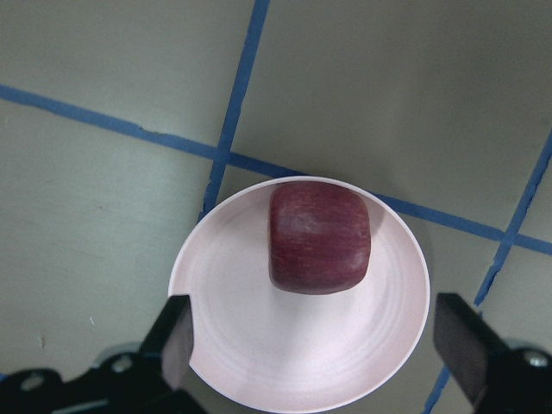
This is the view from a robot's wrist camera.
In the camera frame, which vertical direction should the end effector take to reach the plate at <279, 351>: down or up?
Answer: down
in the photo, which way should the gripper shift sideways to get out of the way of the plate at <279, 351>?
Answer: right
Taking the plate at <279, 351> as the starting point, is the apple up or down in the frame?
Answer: up
